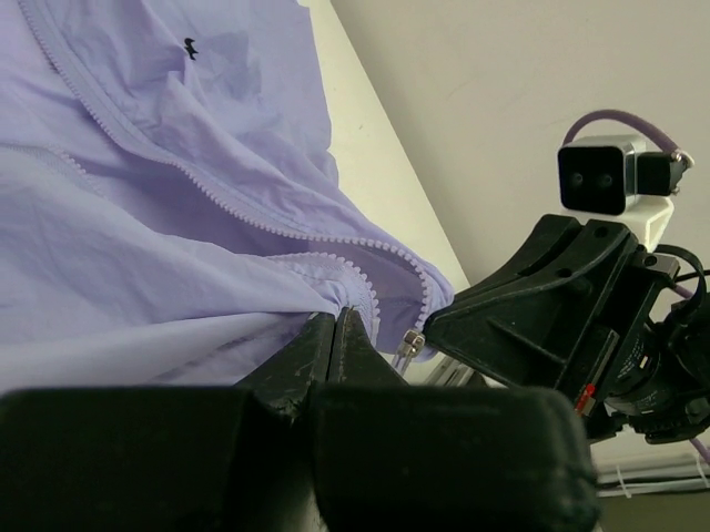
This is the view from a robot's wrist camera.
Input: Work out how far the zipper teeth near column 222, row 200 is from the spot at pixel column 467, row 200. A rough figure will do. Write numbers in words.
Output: fifty-six centimetres
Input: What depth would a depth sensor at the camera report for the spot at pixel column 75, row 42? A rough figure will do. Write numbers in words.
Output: twenty-eight centimetres
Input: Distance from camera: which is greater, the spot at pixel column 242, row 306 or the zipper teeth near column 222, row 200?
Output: the zipper teeth near column 222, row 200
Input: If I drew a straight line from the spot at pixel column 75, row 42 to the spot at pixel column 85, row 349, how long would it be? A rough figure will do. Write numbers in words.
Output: twenty-two centimetres
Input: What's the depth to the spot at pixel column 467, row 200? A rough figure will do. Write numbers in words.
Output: seventy-five centimetres
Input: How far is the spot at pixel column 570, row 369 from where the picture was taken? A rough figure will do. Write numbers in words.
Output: twenty-two centimetres
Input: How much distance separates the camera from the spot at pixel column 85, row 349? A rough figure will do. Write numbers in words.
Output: eighteen centimetres
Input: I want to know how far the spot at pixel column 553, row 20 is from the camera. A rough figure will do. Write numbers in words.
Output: sixty-three centimetres
